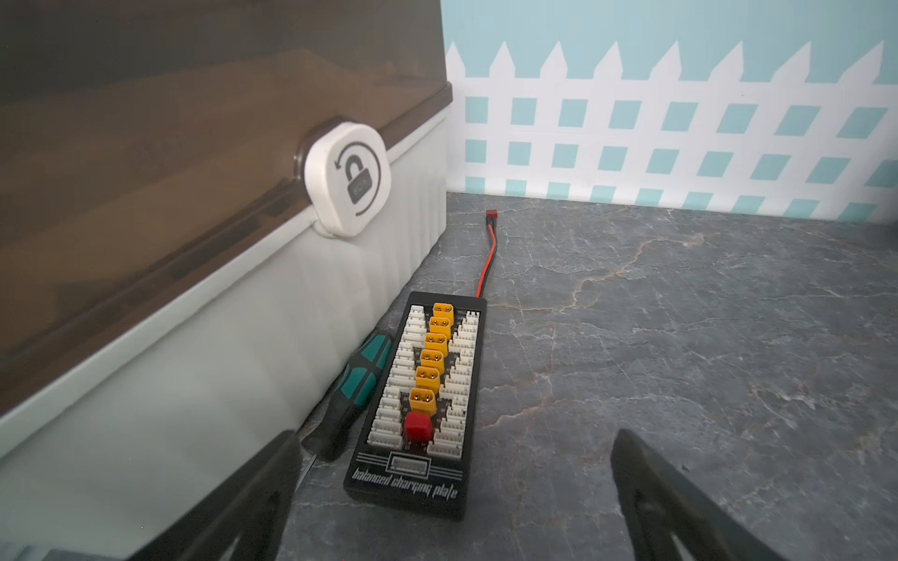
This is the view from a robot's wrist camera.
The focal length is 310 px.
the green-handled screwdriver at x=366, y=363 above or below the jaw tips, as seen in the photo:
above
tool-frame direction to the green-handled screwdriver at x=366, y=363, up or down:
down
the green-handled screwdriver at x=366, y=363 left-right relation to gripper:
left
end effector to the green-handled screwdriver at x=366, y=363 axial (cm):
10
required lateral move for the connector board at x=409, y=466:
left
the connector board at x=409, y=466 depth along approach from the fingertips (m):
0.05
